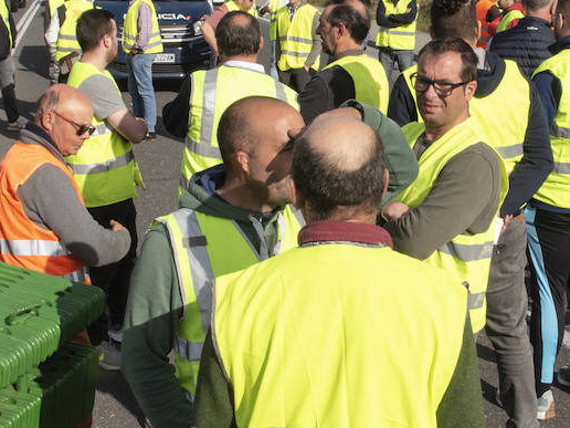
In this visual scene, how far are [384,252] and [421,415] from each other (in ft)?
1.06

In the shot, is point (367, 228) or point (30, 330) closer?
point (367, 228)

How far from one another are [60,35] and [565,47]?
8.10 meters

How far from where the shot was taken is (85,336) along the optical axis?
387 cm

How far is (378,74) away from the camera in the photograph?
233 inches

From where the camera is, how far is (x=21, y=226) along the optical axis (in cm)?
407

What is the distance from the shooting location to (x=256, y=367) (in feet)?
6.76

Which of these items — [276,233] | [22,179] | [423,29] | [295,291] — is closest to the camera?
[295,291]

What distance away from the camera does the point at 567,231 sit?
4924 mm

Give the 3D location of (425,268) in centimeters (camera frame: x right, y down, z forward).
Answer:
(29, 11, 211)

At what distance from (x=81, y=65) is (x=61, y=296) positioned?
8.10 feet

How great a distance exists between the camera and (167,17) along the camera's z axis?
1493 centimetres

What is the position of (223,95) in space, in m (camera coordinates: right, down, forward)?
(-0.29, -0.56, 4.84)

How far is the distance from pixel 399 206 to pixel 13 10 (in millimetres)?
26846

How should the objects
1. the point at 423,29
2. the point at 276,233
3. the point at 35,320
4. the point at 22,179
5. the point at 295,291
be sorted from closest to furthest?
the point at 295,291 → the point at 276,233 → the point at 35,320 → the point at 22,179 → the point at 423,29

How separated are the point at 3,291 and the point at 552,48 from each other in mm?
3182

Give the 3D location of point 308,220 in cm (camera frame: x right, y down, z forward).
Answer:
(5, 1, 222)

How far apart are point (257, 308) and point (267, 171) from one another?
0.62 metres

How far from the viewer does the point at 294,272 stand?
80.4 inches

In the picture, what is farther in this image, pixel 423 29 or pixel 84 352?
pixel 423 29

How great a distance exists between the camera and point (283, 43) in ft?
39.1

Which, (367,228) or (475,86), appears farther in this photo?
(475,86)

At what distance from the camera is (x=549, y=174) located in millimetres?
4611
